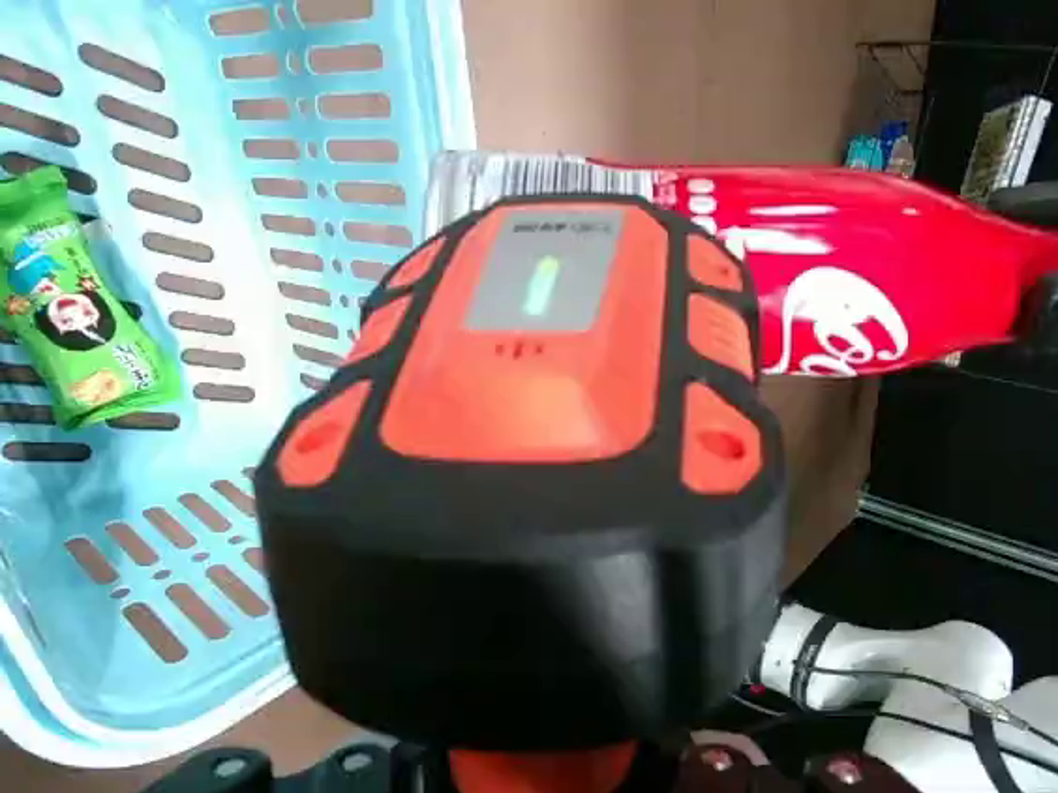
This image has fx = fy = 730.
Planning a pinch grasp: is the orange-black barcode scanner at (x=522, y=505) narrower than the 100 millimeters finger gap? Yes or no? yes
